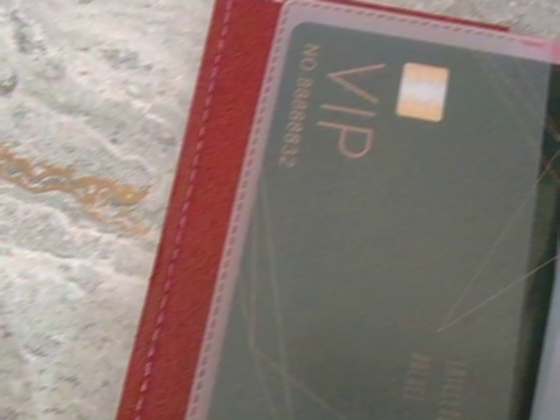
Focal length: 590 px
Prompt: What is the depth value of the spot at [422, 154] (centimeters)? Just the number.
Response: 11.0

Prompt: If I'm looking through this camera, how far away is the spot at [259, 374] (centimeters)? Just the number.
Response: 10.0

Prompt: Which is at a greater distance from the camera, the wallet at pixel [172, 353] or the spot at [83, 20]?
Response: spot at [83, 20]

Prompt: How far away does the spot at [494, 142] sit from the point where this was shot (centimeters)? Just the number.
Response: 10.9

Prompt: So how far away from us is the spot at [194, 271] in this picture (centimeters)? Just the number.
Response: 10.8

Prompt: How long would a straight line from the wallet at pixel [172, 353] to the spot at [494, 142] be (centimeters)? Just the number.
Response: 7.0

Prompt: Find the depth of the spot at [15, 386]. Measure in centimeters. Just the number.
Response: 11.0

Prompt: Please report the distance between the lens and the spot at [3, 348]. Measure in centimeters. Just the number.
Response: 11.2

